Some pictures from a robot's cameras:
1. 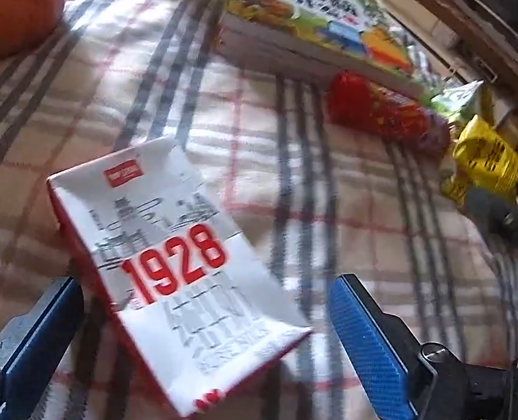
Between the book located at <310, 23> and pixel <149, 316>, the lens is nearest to pixel <149, 316>.
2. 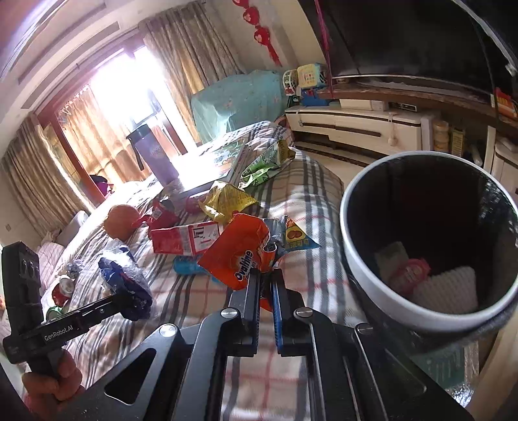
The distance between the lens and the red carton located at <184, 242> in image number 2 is 20.2 cm.
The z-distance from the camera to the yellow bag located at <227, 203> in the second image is 23.9 cm.
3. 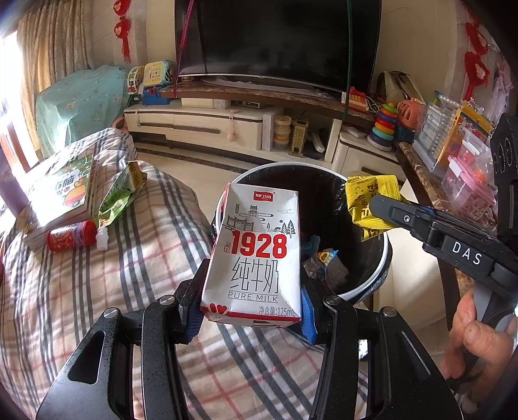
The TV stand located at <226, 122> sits 103.1 cm from the camera.
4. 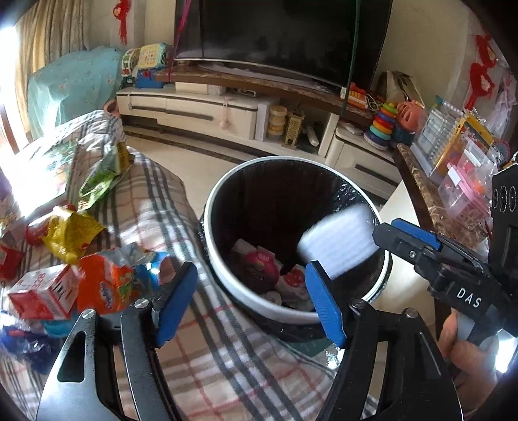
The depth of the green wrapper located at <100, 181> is 19.9 cm.
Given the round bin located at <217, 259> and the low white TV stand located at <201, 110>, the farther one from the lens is the low white TV stand.
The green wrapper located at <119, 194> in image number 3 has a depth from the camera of 24.2 cm.
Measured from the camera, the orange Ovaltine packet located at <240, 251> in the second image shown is 12.6 cm away.
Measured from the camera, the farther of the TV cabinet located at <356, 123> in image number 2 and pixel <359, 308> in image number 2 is the TV cabinet located at <356, 123> in image number 2.
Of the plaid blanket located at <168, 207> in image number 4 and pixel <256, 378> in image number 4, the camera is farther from the plaid blanket located at <168, 207> in image number 4.
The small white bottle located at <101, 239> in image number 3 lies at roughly 19.3 cm from the camera.
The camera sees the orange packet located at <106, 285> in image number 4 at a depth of 11.9 cm.
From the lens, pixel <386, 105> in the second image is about 79.2 cm away.
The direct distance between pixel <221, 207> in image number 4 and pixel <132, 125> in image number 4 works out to 157.1 cm.
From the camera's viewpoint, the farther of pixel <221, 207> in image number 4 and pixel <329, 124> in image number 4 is pixel <329, 124> in image number 4.
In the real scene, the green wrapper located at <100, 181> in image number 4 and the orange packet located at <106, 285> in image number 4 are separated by 14.6 cm, point to point.
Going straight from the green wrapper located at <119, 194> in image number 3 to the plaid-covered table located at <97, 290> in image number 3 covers 14.2 cm.
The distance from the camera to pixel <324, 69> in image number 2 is 110.0 cm.
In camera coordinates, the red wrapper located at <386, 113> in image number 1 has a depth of 21.4 cm.
